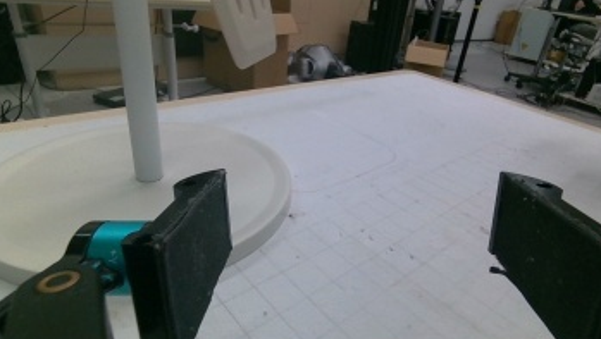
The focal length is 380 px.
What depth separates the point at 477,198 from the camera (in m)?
0.316

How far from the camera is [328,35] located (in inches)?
128.61

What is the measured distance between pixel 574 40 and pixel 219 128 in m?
4.040

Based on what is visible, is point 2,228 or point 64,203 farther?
point 64,203

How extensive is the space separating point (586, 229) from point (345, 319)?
0.491ft

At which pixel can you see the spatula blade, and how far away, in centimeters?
(245,12), 22.4 centimeters

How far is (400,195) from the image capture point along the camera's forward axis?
1.020 ft

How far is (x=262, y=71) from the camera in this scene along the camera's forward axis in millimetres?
2318

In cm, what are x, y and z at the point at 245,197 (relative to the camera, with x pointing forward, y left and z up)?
(27.4, 3.9, -2.0)

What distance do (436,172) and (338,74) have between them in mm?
2292

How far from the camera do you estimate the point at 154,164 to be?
0.912 feet

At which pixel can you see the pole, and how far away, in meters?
(136, 80), 0.246 meters

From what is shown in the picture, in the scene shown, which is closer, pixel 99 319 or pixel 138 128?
pixel 99 319

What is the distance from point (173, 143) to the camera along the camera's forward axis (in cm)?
33.8

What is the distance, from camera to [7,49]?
2121 millimetres

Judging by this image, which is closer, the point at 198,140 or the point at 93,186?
the point at 93,186

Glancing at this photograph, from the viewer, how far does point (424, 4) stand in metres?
3.479

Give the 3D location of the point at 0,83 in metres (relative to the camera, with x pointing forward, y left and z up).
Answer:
(2.189, 1.666, 0.480)

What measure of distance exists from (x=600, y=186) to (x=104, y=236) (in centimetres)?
43.9
